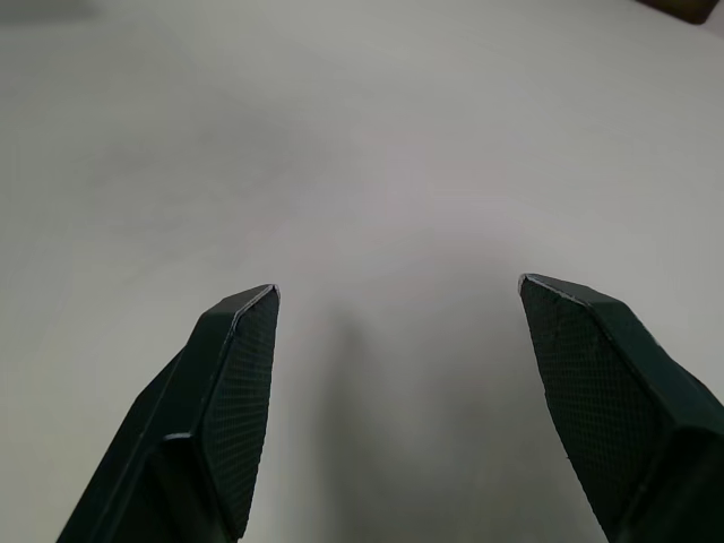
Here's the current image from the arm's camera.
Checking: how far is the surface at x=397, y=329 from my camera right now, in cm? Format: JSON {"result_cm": 14.4}
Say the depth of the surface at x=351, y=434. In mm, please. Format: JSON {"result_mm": 122}
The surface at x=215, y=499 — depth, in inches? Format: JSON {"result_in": 2.4}
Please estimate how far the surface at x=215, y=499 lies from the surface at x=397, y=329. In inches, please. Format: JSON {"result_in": 3.5}
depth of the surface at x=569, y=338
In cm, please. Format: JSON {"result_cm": 7.8}
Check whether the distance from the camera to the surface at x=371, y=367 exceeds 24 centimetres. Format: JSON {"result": false}
